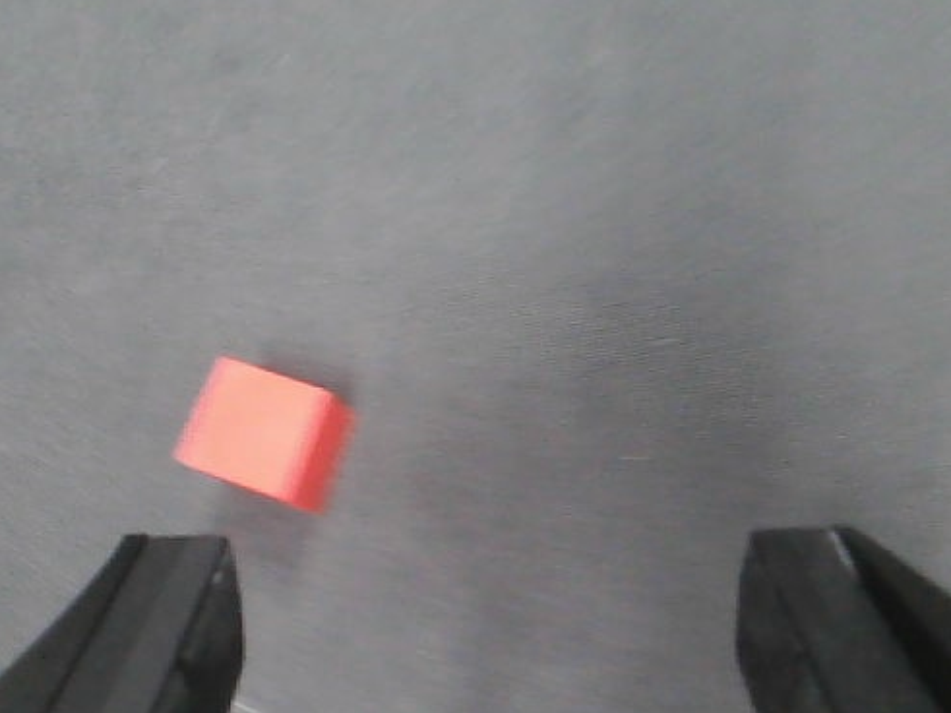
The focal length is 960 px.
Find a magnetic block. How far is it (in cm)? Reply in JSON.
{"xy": [266, 431], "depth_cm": 28.6}
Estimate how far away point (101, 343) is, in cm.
33.7
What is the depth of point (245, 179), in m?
0.35
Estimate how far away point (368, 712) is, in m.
0.29
